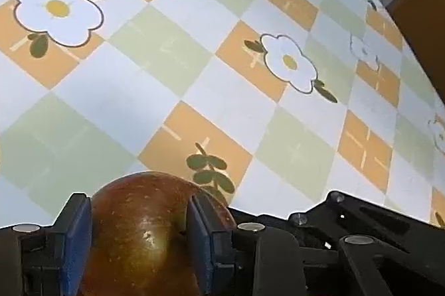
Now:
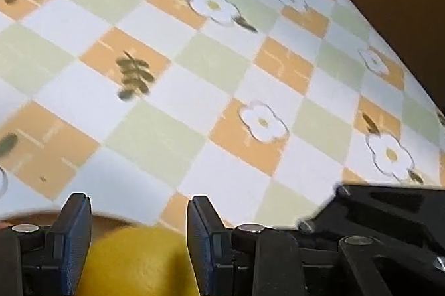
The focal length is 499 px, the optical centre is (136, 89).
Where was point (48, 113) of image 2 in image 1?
hidden
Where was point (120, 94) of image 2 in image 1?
hidden
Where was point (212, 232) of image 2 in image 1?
on the gripper
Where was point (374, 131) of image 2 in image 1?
hidden
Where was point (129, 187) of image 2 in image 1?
out of view
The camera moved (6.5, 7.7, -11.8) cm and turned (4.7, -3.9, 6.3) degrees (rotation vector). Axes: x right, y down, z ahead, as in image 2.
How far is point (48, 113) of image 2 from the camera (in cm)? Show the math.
In image 1: hidden, so can't triangulate
Depth ≈ 32.2 cm
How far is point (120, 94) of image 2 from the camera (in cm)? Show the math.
In image 1: hidden, so can't triangulate
Depth ≈ 35.5 cm
